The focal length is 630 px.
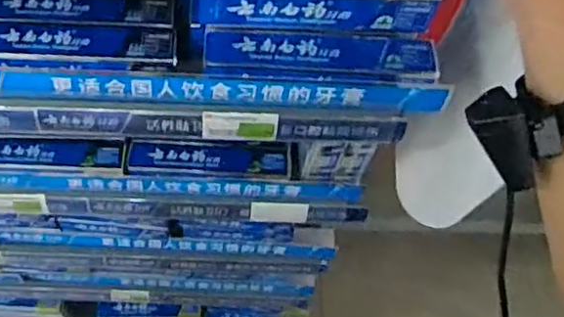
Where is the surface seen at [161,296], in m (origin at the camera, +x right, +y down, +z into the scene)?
(-0.252, 0.289, 1.296)

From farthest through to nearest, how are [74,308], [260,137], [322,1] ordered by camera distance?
[74,308] > [260,137] > [322,1]

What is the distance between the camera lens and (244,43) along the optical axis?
62.6 cm

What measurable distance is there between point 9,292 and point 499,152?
1.11 m

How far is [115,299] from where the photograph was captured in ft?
4.20

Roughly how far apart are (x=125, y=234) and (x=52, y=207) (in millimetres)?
196

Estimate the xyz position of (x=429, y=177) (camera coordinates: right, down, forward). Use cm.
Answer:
(17.1, 2.2, 76.5)

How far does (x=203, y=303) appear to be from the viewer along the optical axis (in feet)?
4.35

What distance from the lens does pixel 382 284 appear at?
1.46 metres

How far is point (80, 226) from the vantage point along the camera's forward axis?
1.00 m

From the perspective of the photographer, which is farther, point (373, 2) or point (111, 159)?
point (111, 159)

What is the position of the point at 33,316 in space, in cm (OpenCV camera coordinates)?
(-53.4, 34.0, 130.5)

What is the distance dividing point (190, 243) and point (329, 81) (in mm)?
509

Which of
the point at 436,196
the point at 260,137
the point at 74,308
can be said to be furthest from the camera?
the point at 74,308

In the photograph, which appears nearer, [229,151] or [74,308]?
[229,151]

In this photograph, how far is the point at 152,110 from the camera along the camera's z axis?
0.65 meters

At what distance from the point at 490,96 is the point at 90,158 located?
0.55 metres

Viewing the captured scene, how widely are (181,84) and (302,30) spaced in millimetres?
132

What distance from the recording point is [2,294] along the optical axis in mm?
1255

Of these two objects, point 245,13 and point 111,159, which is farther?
point 111,159

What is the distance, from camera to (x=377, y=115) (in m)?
0.67

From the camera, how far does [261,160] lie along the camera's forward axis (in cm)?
83.1

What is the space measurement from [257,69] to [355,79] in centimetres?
9.9
